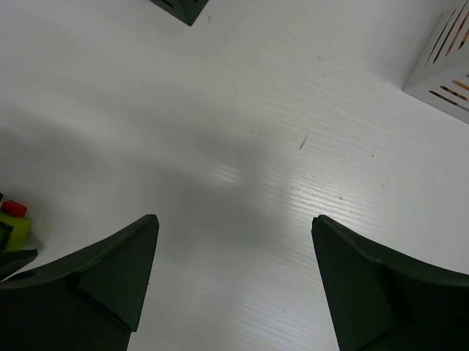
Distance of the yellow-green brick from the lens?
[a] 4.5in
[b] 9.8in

b

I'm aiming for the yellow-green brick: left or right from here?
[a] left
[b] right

a

